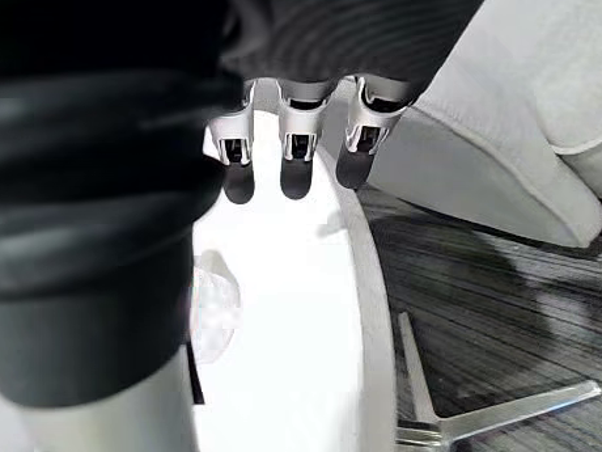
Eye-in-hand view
Query: which of the spot at (528, 287) and the spot at (288, 75) does the camera see from farther away
Result: spot at (528, 287)
Query: Work out how far the spot at (140, 446) is from the camera's viewpoint. Answer in cm. Roughly is fine. Digits only.
Result: 6
Query: Distance between the spot at (432, 110) and the spot at (528, 287) please
Answer in cm. Roughly is fine. Digits only.
Result: 48
